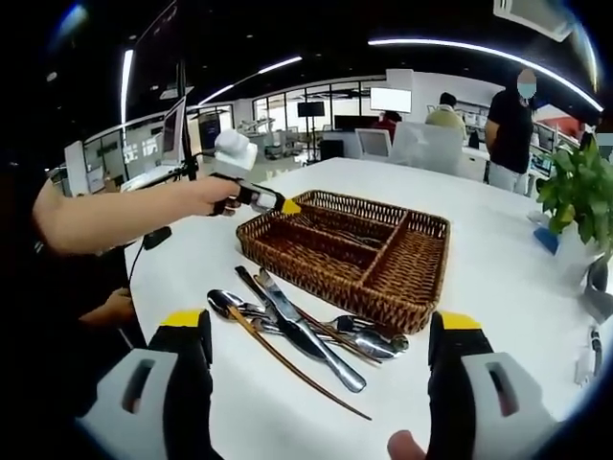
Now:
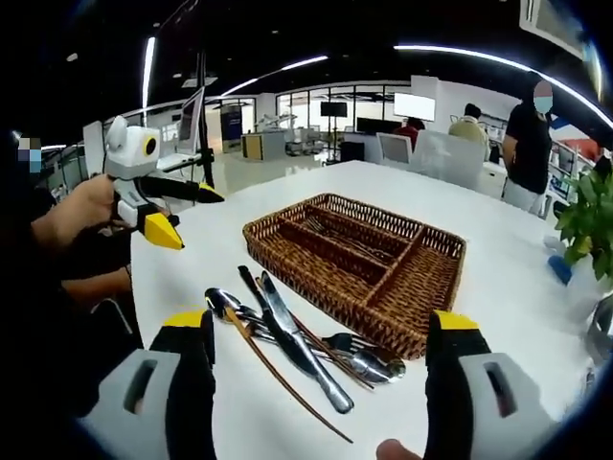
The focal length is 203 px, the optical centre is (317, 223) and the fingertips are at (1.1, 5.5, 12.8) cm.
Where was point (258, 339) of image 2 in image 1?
[264, 332]
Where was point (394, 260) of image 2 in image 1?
[383, 244]
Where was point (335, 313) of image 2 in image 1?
[334, 299]
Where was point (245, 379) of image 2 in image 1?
[253, 375]
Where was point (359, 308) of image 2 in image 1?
[356, 289]
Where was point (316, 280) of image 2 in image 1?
[312, 268]
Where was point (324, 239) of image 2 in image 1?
[315, 231]
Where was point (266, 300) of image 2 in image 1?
[267, 294]
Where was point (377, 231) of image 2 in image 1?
[364, 220]
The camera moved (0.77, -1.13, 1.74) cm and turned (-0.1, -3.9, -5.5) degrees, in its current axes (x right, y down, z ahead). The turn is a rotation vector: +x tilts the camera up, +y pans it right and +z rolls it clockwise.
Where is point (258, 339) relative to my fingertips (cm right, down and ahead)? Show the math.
In image 1: (264, 332)
Lens distortion: too large to triangulate
Estimated depth ~ 21.3 cm
Right of the camera ~ -7.3 cm
Down from the camera ~ 14.2 cm
From the fingertips = (right, down, depth) - fingertips = (-7.3, 14.2, 21.3) - (1.1, 5.5, 12.8) = (-8.4, 8.7, 8.5) cm
Would the fingertips close on that exact spot? no
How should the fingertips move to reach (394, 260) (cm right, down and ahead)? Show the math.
In image 1: (383, 244)
Lens distortion: small
Corrected for the turn = (383, 244) rotated by (0.1, 3.9, 5.5) degrees = (396, 251)
Shift in y = 251 - 260 = -9 px, too small to triangulate
Estimated depth ~ 33.4 cm
Right of the camera ~ 13.5 cm
Down from the camera ~ 6.4 cm
From the fingertips = (right, down, depth) - fingertips = (13.5, 6.4, 33.4) - (1.1, 5.5, 12.8) = (12.4, 0.9, 20.6) cm
Would the fingertips close on that exact spot? no
